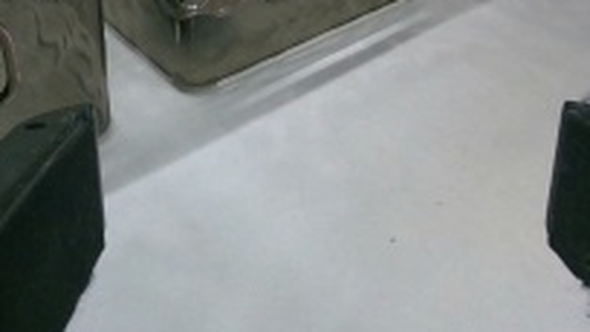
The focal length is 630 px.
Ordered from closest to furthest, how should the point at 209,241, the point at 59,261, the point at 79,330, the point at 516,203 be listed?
the point at 59,261
the point at 79,330
the point at 209,241
the point at 516,203

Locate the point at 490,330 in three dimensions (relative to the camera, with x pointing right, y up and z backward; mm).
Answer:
(55, -46, -186)

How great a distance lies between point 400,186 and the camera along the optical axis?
22.2 cm

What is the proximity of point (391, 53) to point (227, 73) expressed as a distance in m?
0.08

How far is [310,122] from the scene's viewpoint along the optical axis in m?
0.24

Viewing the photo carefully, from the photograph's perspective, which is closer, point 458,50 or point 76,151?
point 76,151

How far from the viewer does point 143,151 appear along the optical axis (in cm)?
22.1

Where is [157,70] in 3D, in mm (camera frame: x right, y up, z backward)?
(-57, 39, -254)

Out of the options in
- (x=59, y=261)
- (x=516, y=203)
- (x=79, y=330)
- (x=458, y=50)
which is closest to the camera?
(x=59, y=261)

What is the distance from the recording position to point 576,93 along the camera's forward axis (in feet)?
0.90

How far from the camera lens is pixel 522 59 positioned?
29.0 centimetres

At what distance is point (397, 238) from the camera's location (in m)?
0.21

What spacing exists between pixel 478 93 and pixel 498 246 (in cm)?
8.3

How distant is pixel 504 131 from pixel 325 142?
0.241 feet

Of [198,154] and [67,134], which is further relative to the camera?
[198,154]

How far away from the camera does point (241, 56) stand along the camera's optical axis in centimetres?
24.9

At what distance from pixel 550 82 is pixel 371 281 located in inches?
5.69

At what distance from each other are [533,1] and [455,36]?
0.220 feet

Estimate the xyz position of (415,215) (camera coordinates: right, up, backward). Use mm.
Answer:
(40, -16, -214)

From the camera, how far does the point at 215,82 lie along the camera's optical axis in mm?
248

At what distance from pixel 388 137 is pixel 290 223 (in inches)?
2.35

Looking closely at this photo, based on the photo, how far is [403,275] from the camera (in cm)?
19.6

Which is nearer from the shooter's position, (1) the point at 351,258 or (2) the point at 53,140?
(2) the point at 53,140
